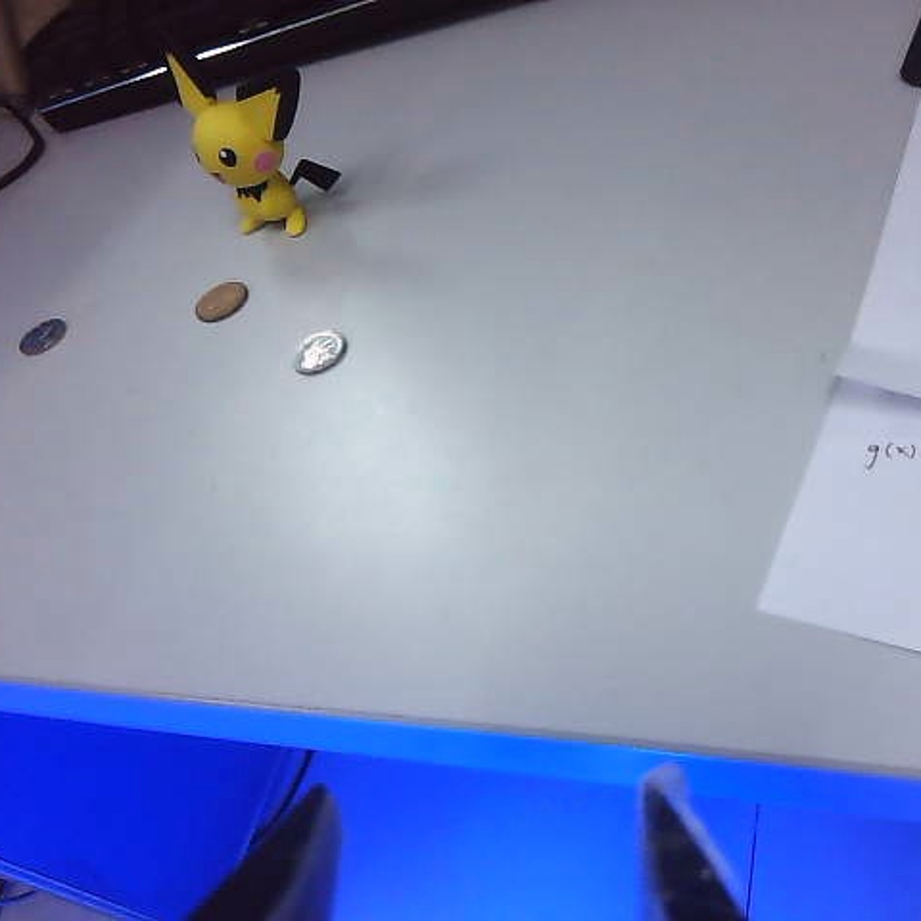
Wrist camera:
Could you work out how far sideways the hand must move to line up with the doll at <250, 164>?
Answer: left by 11.0 cm
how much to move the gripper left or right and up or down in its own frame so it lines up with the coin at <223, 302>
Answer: left by 12.3 cm, then down by 3.8 cm
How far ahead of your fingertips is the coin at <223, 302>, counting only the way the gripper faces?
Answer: 24.1 cm
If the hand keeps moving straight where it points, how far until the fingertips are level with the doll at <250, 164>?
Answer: 25.7 cm
